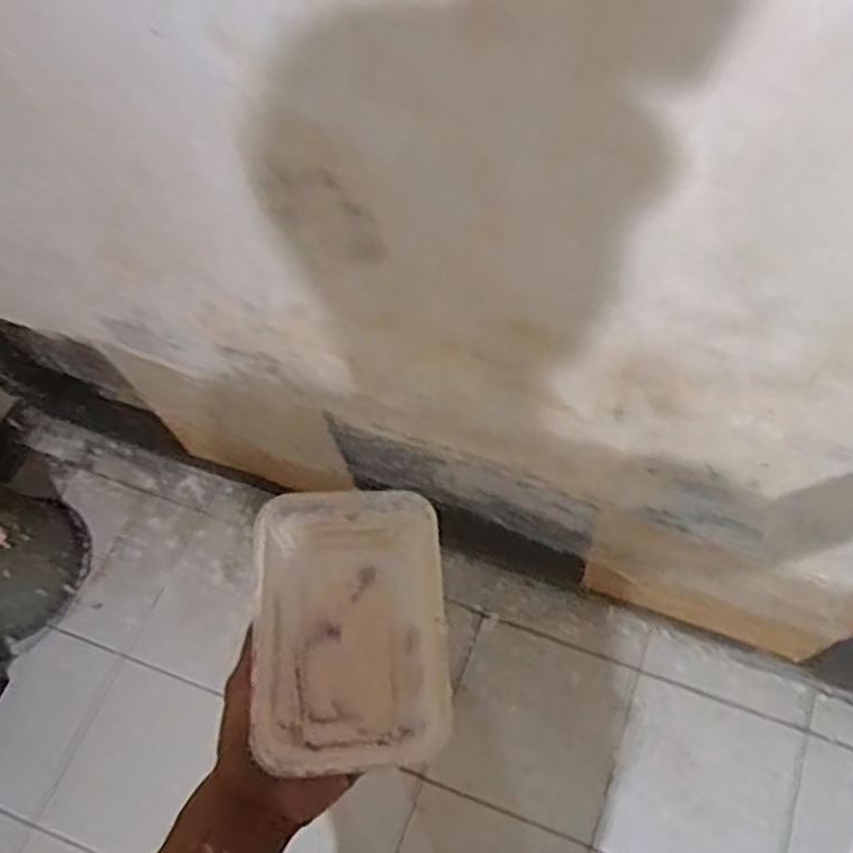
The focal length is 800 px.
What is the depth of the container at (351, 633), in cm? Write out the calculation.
Edges: (349, 490), (349, 774)
Real size ≈ 18.1 cm
Size in pixels = 774 − 490 = 284 px
Distance from the camera = focal length × real size ÷ size in pixels = 800 × 18.1 ÷ 284 = 51.0 cm
